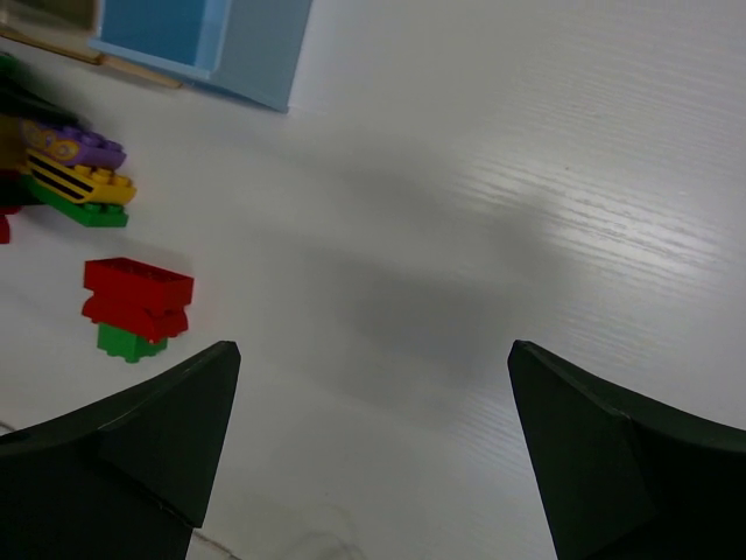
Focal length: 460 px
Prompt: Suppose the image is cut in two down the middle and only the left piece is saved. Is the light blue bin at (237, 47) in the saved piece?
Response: yes

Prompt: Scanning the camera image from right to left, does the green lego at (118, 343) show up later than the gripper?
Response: yes

